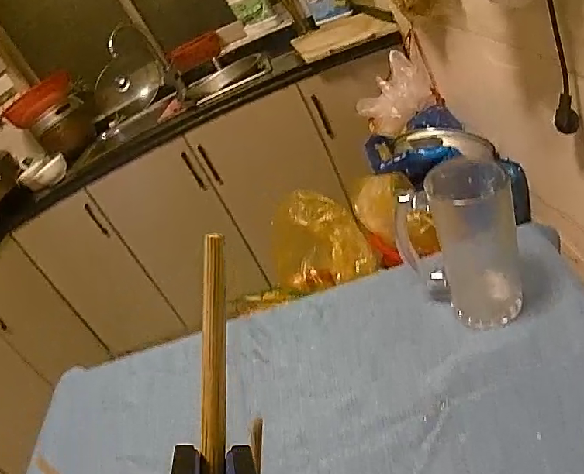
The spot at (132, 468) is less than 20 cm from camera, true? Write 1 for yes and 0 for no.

0

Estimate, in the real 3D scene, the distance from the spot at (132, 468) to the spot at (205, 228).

Roughly 113 cm

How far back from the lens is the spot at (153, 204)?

Roughly 147 cm

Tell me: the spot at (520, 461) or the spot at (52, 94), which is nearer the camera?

The spot at (520, 461)

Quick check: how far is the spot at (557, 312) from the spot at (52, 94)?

Roughly 171 cm

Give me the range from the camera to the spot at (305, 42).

Roughly 143 cm

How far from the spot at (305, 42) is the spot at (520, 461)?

Roughly 137 cm

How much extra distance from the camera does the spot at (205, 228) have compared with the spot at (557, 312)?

Roughly 112 cm

